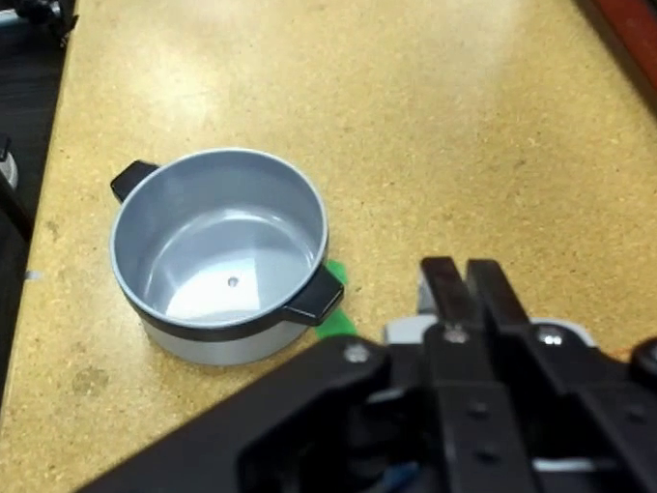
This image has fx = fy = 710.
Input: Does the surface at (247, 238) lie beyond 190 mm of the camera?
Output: Yes
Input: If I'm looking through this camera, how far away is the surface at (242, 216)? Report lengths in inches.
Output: Roughly 19 in.
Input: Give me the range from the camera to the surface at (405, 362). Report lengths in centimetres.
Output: I'd estimate 13 cm.
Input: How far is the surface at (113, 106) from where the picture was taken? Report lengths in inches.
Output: About 21 in from the camera.
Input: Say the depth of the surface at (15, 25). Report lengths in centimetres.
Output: Estimated at 171 cm.
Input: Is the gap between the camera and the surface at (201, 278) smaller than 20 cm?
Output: No
